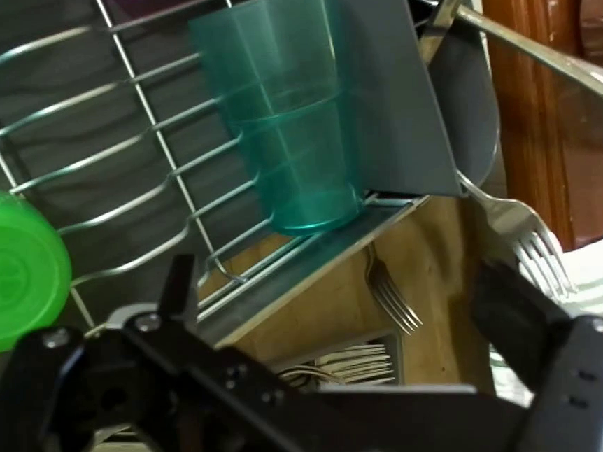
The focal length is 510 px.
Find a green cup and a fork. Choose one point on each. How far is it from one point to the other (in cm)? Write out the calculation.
Green cup: at (271, 48), depth ~ 27.6 cm
Fork: at (514, 220), depth ~ 30.4 cm
Gap across the image ~ 17.2 cm
Depth gap = 30.4 - 27.6 = 2.8 cm
Total distance = sqrt(gap across the image**2 + depth gap**2) = sqrt(17.2**2 + 2.8**2) = 17.4 cm
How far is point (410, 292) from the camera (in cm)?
52.0
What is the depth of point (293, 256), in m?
0.330
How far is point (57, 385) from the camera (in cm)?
9.3
